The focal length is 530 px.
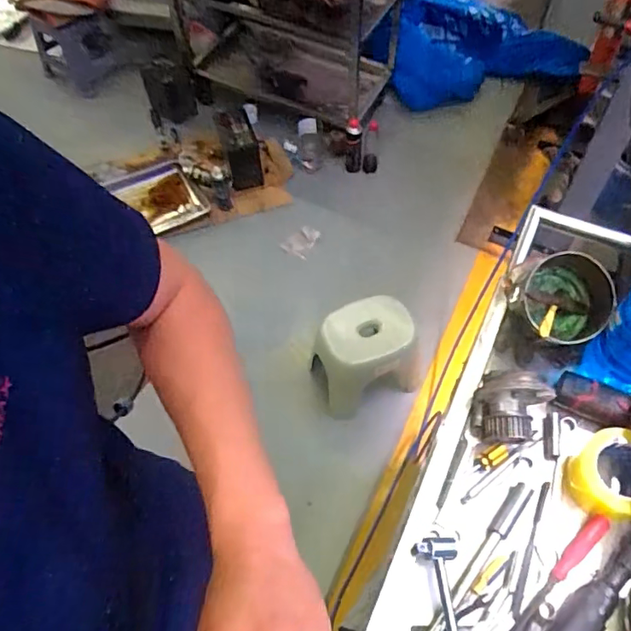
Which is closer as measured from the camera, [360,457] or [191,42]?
[360,457]

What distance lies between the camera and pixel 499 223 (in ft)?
6.583

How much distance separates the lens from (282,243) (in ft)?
6.738

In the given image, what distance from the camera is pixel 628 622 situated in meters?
0.556

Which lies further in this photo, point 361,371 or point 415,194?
point 415,194

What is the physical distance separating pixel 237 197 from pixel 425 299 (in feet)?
2.747

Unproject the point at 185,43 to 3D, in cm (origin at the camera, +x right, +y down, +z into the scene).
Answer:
(-55.2, -117.8, 247.4)

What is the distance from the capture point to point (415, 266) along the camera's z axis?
6.887 ft

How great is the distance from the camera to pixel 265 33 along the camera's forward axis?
2368 mm

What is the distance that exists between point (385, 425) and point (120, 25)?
2.138 meters

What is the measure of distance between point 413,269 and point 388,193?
324 millimetres

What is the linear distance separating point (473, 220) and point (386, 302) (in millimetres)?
746

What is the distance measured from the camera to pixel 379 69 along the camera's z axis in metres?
2.398

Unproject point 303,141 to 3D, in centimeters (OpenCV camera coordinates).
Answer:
(-4.0, -71.3, 225.9)

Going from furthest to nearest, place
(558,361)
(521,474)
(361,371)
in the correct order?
(361,371) > (558,361) > (521,474)

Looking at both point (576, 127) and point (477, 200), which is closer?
point (576, 127)

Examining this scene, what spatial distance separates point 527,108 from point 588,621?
210.5 centimetres

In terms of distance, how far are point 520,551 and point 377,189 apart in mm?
1732

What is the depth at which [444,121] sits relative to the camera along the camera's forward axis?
7.306 feet

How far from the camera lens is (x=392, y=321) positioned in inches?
59.04

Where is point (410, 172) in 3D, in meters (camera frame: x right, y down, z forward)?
(0.387, -0.564, 2.127)

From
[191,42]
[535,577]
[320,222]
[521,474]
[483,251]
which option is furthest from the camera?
[191,42]

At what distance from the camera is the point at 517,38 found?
2297mm
